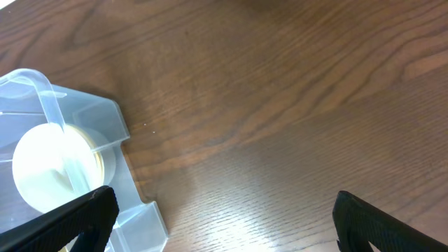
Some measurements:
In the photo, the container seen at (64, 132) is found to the left of the gripper.
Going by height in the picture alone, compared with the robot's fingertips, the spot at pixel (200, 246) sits lower.
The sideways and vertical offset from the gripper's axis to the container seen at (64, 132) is 15.0 centimetres to the left and 2.4 centimetres down.
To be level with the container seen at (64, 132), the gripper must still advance 11.9 centimetres.
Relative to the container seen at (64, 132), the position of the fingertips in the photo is lower.
